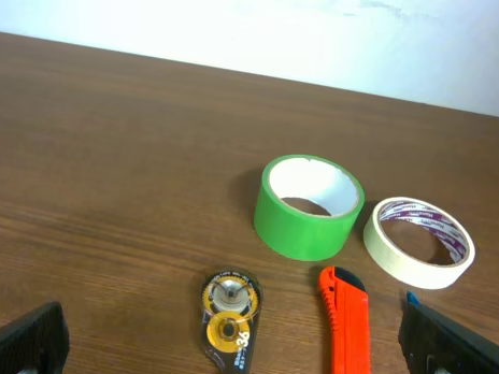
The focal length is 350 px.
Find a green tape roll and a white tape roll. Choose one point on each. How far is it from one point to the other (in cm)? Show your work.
Green tape roll: at (305, 235), depth ≈ 28.0 cm
White tape roll: at (427, 275), depth ≈ 28.4 cm
Offset across the image ≈ 10.6 cm
Depth offset = 28.4 − 28.0 = 0.4 cm
Straight-line distance = √(offset across the image² + depth offset²) = √(10.6² + 0.4²) = 10.6 cm
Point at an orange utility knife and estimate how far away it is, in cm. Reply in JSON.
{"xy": [345, 299], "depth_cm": 25.9}
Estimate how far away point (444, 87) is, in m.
0.573
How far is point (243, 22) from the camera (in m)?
0.549
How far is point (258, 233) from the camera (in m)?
0.315
